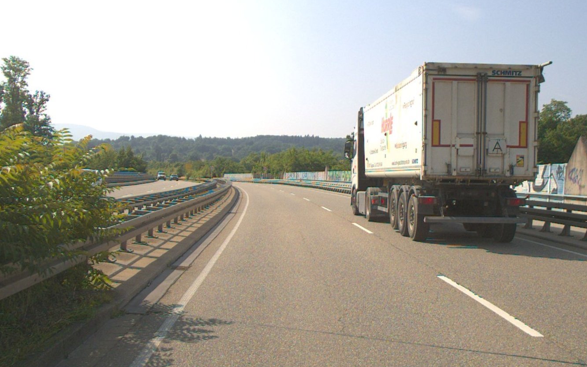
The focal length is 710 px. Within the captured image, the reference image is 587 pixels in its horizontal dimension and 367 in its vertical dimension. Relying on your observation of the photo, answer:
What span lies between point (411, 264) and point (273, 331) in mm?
5699

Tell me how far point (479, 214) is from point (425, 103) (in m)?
3.53

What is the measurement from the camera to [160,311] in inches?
311

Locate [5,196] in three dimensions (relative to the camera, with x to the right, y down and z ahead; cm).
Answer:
(-217, 10, 539)

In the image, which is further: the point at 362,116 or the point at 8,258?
the point at 362,116

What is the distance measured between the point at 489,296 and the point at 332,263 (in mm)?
3755

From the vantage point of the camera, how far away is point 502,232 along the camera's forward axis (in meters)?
17.0

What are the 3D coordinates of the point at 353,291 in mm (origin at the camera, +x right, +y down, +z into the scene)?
(783, 1350, 9320)

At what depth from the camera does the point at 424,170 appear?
50.9ft

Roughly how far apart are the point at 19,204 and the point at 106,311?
1662 millimetres

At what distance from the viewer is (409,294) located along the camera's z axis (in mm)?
9210

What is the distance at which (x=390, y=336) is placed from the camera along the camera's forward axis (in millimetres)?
6821

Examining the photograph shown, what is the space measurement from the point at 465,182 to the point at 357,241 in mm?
3291

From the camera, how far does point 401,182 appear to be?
845 inches

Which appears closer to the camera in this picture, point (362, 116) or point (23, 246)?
point (23, 246)

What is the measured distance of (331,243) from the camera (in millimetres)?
15742

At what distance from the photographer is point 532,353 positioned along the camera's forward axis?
6.21 m

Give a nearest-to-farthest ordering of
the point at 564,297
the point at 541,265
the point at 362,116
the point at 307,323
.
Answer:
the point at 307,323, the point at 564,297, the point at 541,265, the point at 362,116

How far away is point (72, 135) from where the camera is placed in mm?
7925

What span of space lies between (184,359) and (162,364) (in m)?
0.22

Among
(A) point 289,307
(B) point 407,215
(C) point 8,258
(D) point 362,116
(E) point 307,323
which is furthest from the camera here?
(D) point 362,116

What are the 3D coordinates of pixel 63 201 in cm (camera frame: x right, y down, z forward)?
(-223, 17, 694)

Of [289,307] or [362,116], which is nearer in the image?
[289,307]
